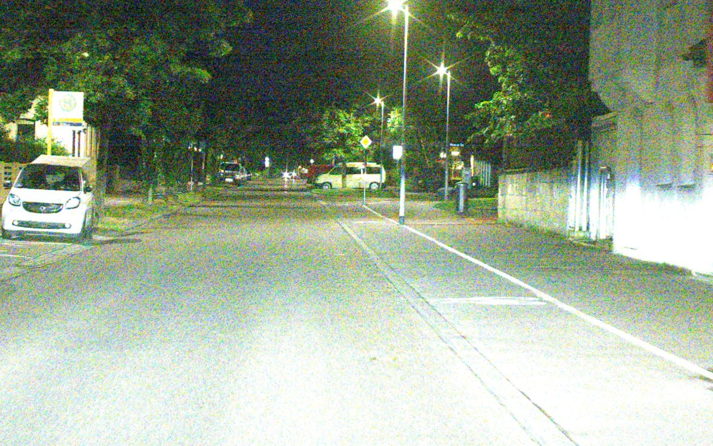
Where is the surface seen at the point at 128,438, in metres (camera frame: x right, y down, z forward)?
(-1.28, 1.20, 9.77)

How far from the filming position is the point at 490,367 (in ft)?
43.0

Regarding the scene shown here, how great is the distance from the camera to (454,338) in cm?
1581

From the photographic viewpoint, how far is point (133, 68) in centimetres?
4375

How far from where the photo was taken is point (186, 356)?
13827 mm

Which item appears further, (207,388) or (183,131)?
(183,131)

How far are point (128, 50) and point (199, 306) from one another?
25.4 m

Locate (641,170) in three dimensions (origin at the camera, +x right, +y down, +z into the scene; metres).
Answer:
(4.91, -0.90, 30.10)

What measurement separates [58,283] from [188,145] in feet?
163

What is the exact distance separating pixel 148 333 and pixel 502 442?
6307 millimetres

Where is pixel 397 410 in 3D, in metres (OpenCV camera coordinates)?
(0.26, 1.17, 11.03)

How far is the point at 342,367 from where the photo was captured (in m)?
13.3

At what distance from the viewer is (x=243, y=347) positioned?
14.8m

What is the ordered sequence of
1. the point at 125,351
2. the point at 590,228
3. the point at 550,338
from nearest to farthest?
the point at 125,351 → the point at 550,338 → the point at 590,228

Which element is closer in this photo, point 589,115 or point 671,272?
point 671,272

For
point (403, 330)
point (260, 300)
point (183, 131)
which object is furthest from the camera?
point (183, 131)

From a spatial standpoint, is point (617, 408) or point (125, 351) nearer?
point (617, 408)

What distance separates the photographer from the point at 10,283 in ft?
71.3

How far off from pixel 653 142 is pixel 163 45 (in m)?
16.7

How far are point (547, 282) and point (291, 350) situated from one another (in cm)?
877

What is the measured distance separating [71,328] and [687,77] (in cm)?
1355

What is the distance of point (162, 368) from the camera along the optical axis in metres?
12.9

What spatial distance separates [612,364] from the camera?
43.7 feet
